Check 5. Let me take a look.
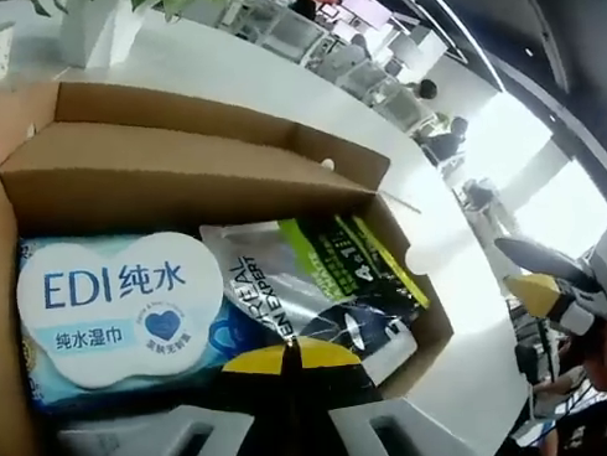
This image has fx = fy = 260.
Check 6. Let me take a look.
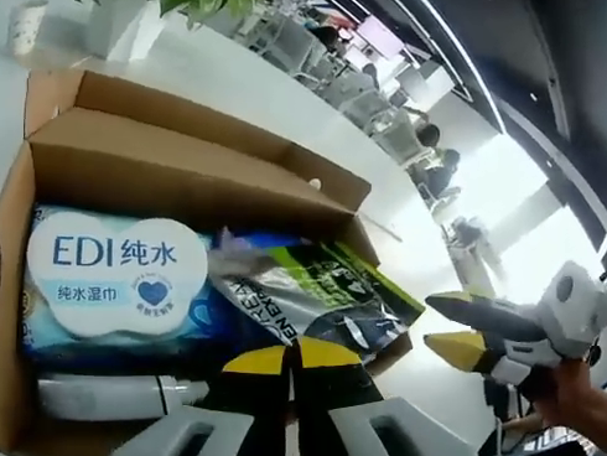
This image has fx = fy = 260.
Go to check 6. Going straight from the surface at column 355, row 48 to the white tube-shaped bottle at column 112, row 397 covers 379.7cm.
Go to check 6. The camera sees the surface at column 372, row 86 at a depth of 245.4cm.
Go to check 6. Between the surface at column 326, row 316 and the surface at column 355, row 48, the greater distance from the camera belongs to the surface at column 355, row 48.
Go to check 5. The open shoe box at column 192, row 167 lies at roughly 13.6cm from the camera.
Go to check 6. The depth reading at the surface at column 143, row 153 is 13.4cm.
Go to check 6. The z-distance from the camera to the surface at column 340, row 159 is 62.0cm.
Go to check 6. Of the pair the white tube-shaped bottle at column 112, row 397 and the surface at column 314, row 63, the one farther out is the surface at column 314, row 63.
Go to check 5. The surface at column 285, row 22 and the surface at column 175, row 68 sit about 198.3cm from each other.
